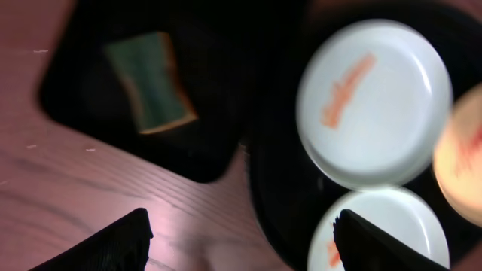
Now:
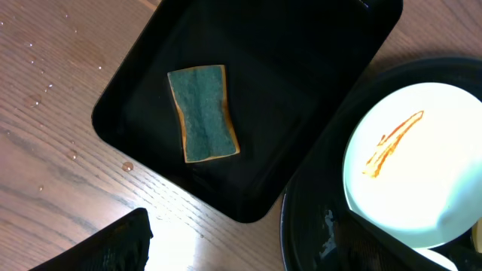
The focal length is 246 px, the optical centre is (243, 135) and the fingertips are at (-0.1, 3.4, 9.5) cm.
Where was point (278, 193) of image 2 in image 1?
[233, 149]
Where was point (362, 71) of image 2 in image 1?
[301, 22]
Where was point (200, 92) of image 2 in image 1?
[144, 62]
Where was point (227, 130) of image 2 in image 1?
[179, 97]
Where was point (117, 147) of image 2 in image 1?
[73, 126]
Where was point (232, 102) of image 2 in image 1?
[182, 69]
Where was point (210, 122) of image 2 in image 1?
[160, 90]
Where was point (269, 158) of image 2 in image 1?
[227, 120]
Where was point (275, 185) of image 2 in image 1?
[230, 142]
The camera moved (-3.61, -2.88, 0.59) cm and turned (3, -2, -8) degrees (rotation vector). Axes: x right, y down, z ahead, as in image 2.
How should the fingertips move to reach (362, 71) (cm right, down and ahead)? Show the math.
Same point in image 1: (301, 22)
Lens distortion: small
Without the rotation = (301, 22) rotated by (-3, 2, 8) degrees = (323, 46)
Shift in x = 323 - 362 = -39 px
Pixels from centre = 323 - 243 = 80 px
Depth = (focal length × move right - pixels from centre × move ahead) / shift = (246 × (-3.61) - 80 × 0.59) / (-39) = (-888.06 - 47.2) / (-39) = -935.26 / (-39) = 24.0 cm
Right of the camera ≈ 11.8 cm
Down from the camera ≈ -6.3 cm
Offset = (right, down, depth) - fingertips = (11.8, -6.3, 24.0) - (-0.1, 3.4, 9.5) = (11.9, -9.7, 14.5) cm
Between the fingers? no
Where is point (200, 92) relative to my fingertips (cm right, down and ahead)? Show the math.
Same point in image 1: (144, 62)
Lens distortion: small
Without the rotation = (144, 62) rotated by (-3, 2, 8) degrees = (165, 65)
Shift in x = 165 - 200 = -35 px
Pixels from centre = 165 - 243 = -78 px
Depth = (focal length × move right - pixels from centre × move ahead) / shift = (246 × (-3.61) - (-78) × 0.59) / (-35) = (-888.06 - (-46.02)) / (-35) = -842.04 / (-35) = 24.1 cm
Right of the camera = (x - centre x) × depth / focal length = (200 - 243) × 24.1 / 246 = -4.2 cm
Down from the camera = (y - centre y) × depth / focal length = (92 - 135) × 24.1 / 246 = -4.2 cm
Offset = (right, down, depth) - fingertips = (-4.2, -4.2, 24.1) - (-0.1, 3.4, 9.5) = (-4.1, -7.6, 14.6) cm
Between the fingers? no
